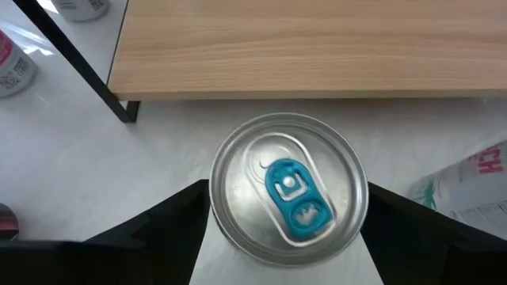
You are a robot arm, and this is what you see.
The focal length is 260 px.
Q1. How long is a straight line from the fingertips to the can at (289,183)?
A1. 2.9 centimeters

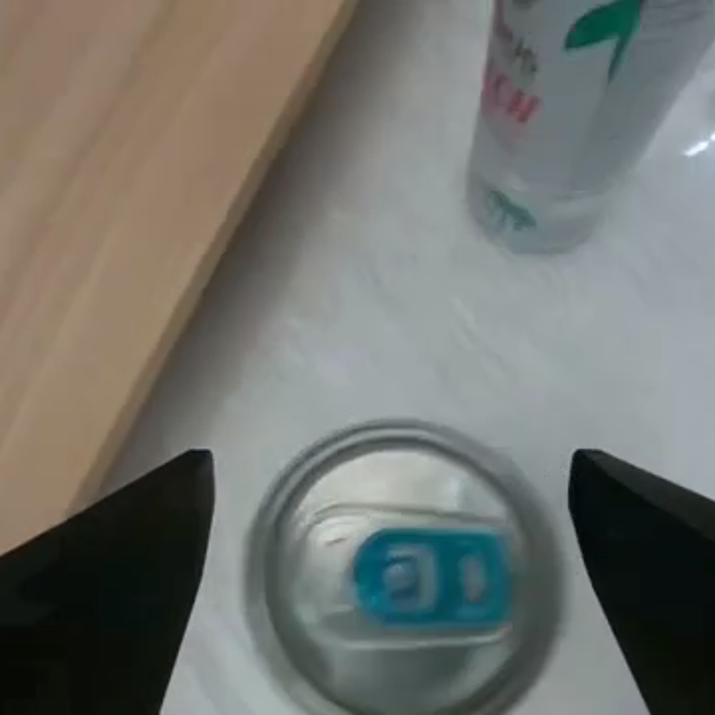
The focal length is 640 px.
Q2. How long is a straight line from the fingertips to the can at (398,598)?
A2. 13.9 centimeters

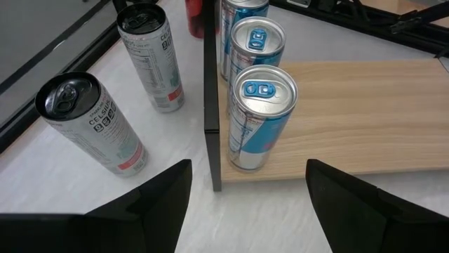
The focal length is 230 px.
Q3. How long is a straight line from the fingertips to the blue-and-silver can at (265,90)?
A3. 9.0 centimeters

